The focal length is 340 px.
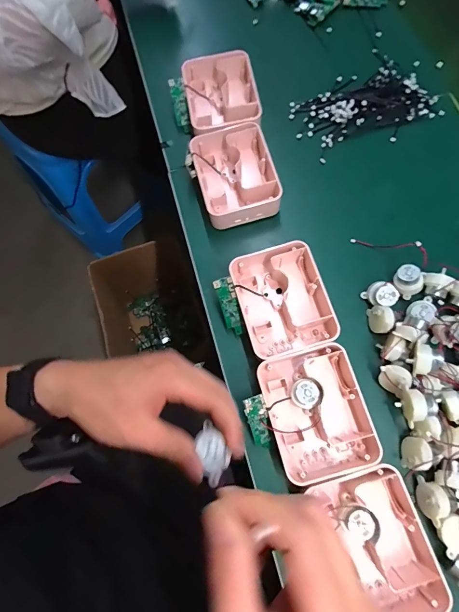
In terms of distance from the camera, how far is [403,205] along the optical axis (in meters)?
0.484

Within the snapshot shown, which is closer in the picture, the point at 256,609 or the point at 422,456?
the point at 256,609

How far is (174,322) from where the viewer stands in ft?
3.621

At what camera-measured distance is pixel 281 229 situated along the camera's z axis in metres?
0.472

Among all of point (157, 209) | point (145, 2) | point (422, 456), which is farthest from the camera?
point (157, 209)

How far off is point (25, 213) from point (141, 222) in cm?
39.3

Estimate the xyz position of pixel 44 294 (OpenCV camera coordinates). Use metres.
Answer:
(-0.747, -0.048, 1.381)

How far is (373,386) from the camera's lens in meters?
0.395

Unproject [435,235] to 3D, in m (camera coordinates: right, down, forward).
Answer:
(0.284, -0.097, 0.472)

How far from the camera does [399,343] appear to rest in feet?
1.241

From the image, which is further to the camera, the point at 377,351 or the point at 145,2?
the point at 145,2

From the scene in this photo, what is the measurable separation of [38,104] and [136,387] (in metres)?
0.731

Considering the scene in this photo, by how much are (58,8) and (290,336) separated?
0.606 meters

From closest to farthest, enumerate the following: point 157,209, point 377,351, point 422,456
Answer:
point 422,456 → point 377,351 → point 157,209

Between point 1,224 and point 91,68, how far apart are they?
2.573 feet

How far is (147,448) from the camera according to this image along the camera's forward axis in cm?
25.2

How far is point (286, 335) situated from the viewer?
1.384 feet

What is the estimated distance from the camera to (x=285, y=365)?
1.344 feet

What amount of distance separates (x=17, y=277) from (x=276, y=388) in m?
1.279

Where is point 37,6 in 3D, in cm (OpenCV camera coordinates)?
(-29.1, -45.3, 51.7)

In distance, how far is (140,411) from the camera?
0.253 meters

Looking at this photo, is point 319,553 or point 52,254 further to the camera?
point 52,254

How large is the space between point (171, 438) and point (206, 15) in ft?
2.290
